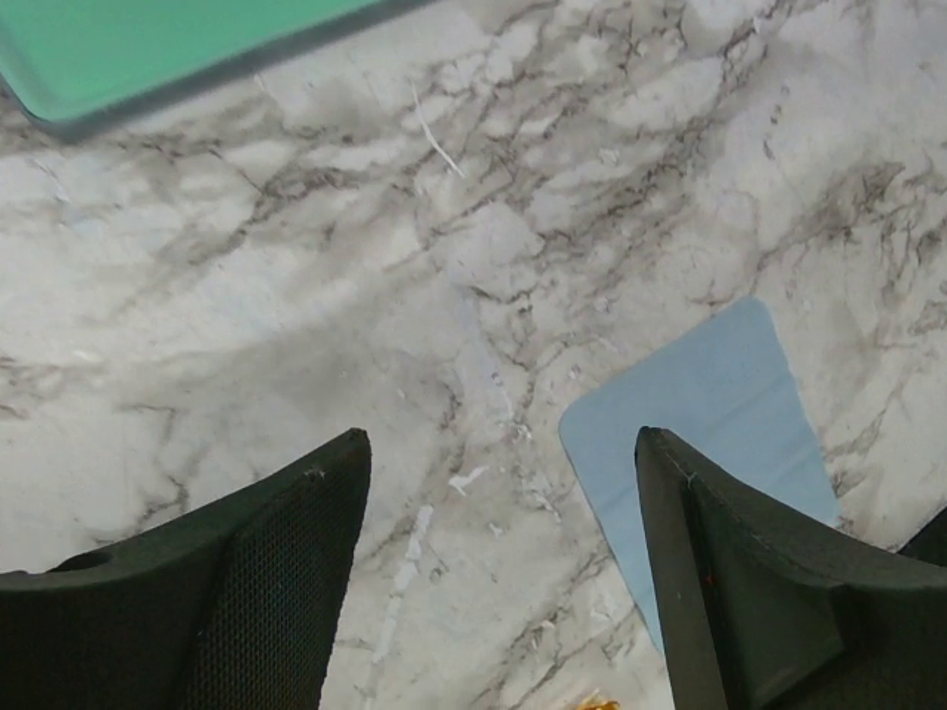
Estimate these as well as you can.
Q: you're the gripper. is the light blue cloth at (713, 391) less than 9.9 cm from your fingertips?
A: no
